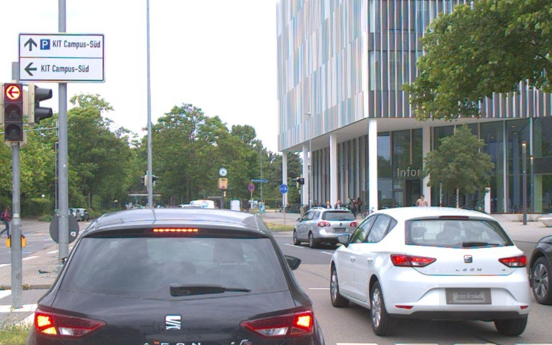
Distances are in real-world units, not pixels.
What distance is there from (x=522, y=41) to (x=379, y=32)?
144 feet

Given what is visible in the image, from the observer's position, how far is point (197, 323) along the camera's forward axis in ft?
13.0

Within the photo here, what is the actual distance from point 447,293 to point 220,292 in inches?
180

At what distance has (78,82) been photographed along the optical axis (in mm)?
15761

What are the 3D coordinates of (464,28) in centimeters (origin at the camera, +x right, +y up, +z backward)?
(504, 367, -2185)

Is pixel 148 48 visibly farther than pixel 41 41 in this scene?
Yes

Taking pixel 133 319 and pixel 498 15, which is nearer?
pixel 133 319

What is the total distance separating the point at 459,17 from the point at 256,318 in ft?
62.1

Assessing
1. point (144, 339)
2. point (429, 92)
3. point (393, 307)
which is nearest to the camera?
point (144, 339)

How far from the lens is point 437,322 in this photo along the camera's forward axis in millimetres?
8216

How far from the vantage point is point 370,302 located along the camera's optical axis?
981cm

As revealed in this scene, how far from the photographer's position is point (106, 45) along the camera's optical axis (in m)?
15.9

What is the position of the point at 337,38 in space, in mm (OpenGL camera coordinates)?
(5803, 12026, -76076)

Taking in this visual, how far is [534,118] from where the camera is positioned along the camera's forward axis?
233 feet

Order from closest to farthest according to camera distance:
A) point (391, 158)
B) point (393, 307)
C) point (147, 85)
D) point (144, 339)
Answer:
point (144, 339) → point (393, 307) → point (147, 85) → point (391, 158)

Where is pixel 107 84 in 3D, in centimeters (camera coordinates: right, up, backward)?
(-389, 194, -1820)

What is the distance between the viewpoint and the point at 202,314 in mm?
4007

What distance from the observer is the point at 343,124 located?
74292 mm

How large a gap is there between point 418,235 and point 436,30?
49.6 ft

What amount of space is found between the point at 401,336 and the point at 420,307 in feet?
1.57

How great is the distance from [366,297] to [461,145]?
141ft

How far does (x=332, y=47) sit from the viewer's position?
78.3 metres

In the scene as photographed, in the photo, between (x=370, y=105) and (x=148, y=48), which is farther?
(x=370, y=105)
